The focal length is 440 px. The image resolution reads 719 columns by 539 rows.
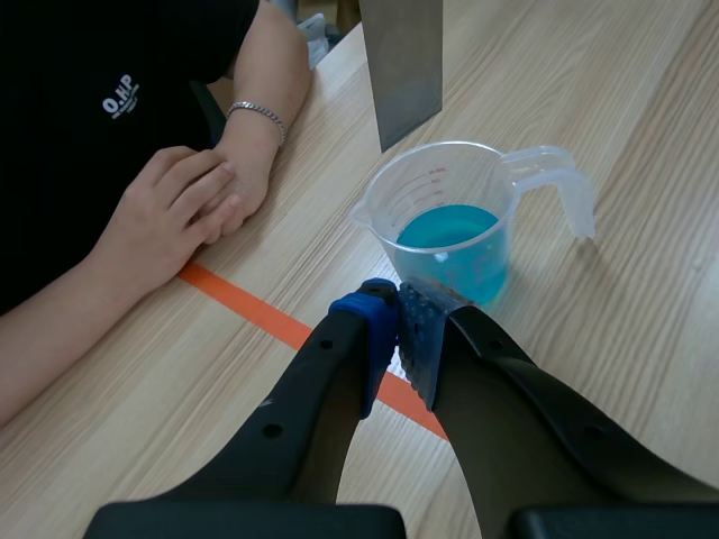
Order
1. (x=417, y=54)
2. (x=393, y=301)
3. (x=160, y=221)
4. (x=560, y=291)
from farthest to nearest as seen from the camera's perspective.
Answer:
(x=160, y=221)
(x=560, y=291)
(x=417, y=54)
(x=393, y=301)

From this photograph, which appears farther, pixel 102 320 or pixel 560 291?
pixel 102 320

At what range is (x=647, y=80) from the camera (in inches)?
15.22

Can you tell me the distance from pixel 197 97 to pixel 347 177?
32.7 centimetres

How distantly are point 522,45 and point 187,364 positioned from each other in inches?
18.20

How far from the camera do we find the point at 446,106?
1.472ft

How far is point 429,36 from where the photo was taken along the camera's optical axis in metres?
0.194

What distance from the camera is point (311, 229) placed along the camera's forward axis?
1.324 ft

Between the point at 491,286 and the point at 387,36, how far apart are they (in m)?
0.173

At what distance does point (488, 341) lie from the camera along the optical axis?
9.1 centimetres

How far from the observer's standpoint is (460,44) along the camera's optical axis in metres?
0.506

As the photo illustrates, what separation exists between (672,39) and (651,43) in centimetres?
1.7

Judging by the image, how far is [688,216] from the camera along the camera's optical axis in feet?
0.987

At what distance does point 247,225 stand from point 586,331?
1.018 ft

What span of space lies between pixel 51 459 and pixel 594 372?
39.9cm

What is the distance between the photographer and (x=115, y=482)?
313mm

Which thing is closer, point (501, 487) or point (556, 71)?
point (501, 487)

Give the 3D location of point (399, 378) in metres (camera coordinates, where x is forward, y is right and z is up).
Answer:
(0.294, 0.025, -0.067)

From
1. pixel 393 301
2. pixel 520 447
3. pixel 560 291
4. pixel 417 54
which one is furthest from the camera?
pixel 560 291

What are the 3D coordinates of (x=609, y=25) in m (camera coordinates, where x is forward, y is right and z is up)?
(0.446, 0.252, 0.259)

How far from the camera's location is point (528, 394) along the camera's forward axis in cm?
7.4

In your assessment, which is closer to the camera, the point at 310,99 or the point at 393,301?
the point at 393,301

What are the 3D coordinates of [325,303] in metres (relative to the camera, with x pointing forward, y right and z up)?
(0.350, -0.029, -0.020)
